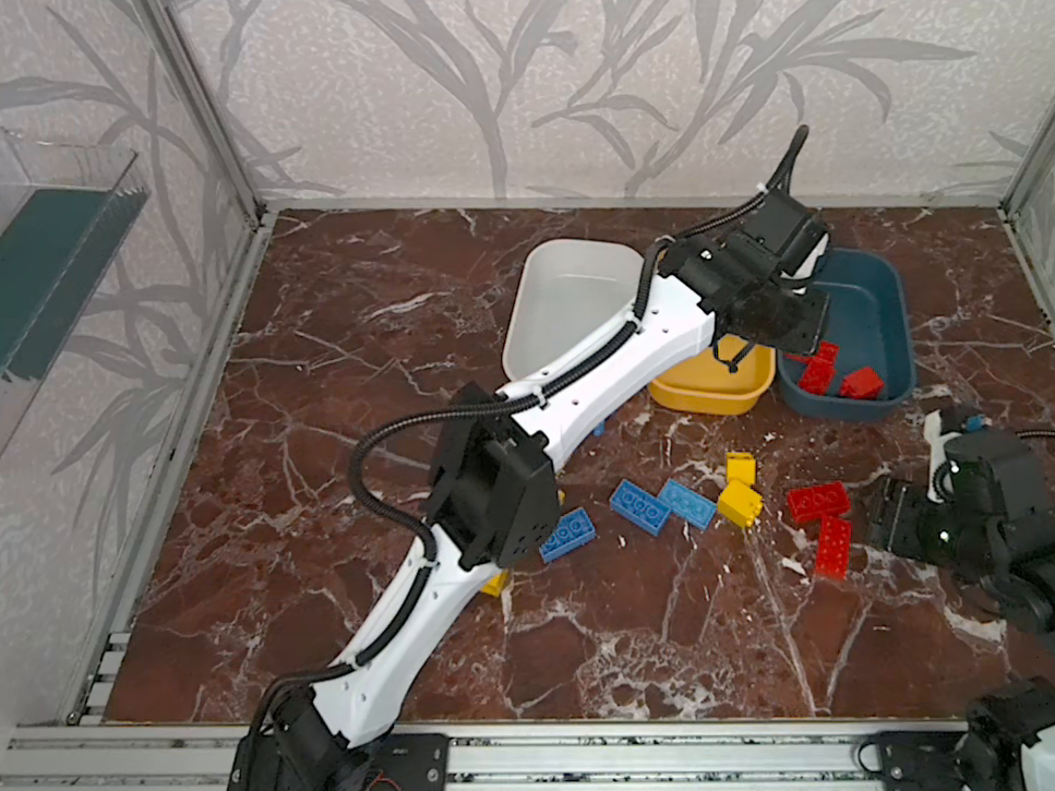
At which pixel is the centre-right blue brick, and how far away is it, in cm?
(676, 498), 93.0 cm
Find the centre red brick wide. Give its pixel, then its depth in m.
(830, 500), 0.910 m
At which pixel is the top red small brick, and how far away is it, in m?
(864, 383), 0.988 m
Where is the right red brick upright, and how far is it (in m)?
(836, 546), 0.874 m
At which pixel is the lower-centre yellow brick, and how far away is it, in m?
(739, 500), 0.903 m
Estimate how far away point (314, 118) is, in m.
1.15
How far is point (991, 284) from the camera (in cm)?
114.0
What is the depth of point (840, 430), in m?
0.99
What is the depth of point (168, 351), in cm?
105.7
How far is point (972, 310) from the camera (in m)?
1.11
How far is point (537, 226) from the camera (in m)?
1.21
